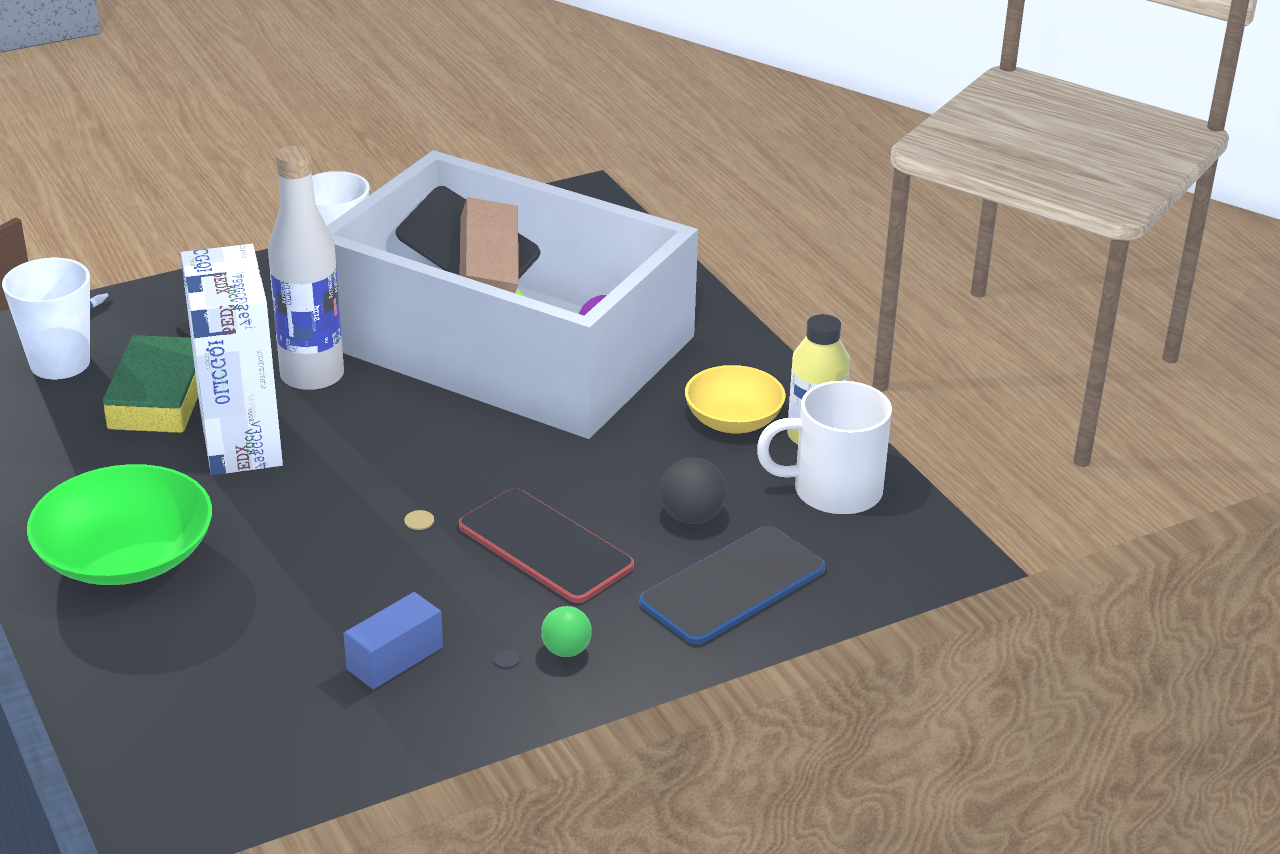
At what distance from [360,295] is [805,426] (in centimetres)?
45.1

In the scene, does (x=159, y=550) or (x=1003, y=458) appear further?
(x=1003, y=458)

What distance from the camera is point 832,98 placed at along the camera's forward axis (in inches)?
180.10

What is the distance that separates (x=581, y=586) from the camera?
1723 millimetres

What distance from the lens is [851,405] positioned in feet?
6.05

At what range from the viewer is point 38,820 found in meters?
1.38

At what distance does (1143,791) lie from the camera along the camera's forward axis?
1.13 metres

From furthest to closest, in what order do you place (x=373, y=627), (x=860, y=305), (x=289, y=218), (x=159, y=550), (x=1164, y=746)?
1. (x=860, y=305)
2. (x=289, y=218)
3. (x=159, y=550)
4. (x=373, y=627)
5. (x=1164, y=746)

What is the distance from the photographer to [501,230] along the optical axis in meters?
1.97

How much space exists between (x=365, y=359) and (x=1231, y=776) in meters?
1.06

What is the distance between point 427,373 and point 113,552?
357mm

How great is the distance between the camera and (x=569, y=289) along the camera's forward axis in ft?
6.83

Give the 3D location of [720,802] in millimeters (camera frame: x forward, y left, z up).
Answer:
(957, -37, -171)

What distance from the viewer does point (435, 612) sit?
164.5 cm

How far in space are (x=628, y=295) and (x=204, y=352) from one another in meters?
0.38

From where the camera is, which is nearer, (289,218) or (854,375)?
(289,218)

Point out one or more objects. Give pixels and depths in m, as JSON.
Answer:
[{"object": "phone", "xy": [546, 545], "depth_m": 1.766}, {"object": "cup", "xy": [51, 314], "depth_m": 1.917}]

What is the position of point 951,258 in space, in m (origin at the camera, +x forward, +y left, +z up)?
(4.030, -0.596, 0.322)
